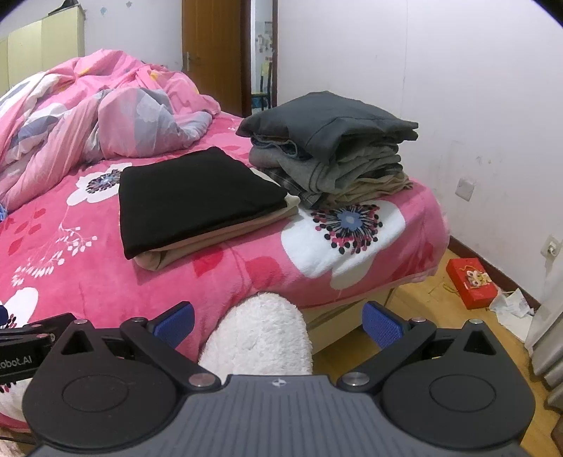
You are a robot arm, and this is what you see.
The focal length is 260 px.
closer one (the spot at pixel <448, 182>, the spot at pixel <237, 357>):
The spot at pixel <237, 357>.
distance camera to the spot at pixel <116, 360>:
0.056 meters.
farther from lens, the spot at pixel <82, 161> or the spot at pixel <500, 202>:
The spot at pixel <500, 202>.
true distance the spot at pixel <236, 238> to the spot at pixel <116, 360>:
0.305 meters.
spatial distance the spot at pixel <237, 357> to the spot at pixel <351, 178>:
0.317 meters.
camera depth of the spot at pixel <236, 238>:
0.359 meters.
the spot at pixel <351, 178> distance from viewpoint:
0.409 meters.
